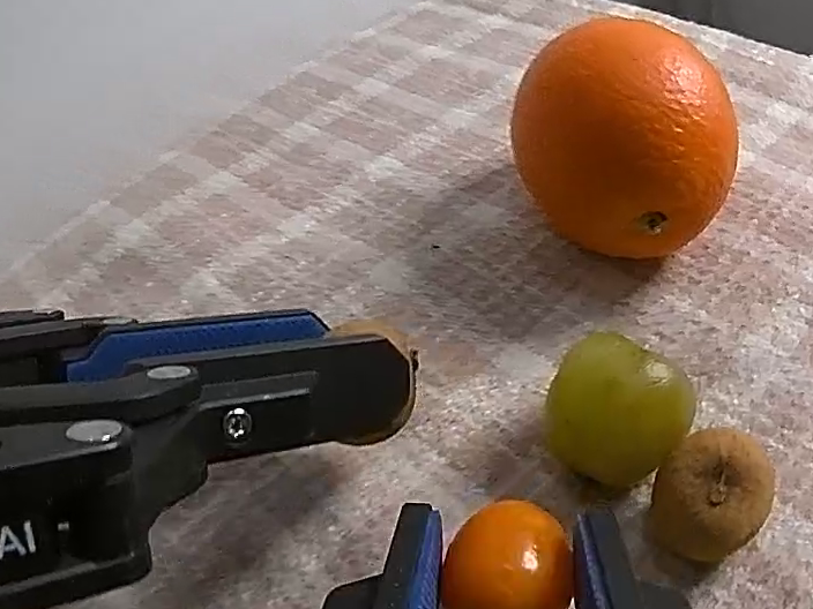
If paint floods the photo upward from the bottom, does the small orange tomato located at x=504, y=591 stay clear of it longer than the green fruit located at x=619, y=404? no
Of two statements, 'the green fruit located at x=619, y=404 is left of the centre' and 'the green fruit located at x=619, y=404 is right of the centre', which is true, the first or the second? the second
